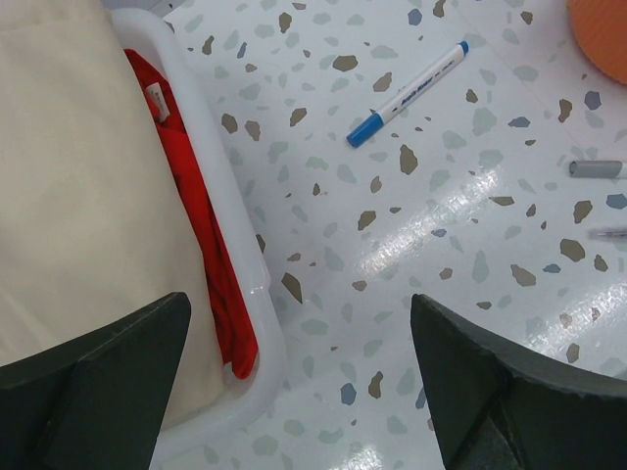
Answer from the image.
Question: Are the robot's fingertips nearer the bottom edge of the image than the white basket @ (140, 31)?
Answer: Yes.

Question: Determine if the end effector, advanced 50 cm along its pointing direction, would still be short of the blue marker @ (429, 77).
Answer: No.

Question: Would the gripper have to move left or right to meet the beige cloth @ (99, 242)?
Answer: Left, that's it.

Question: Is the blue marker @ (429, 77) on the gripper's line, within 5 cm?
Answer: No.

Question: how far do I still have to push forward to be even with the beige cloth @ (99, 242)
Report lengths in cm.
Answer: I'd say 4.4 cm.

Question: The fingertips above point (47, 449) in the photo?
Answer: Yes.

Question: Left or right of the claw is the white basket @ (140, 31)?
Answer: Left!

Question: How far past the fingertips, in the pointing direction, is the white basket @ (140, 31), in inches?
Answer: 6.9 in ahead.

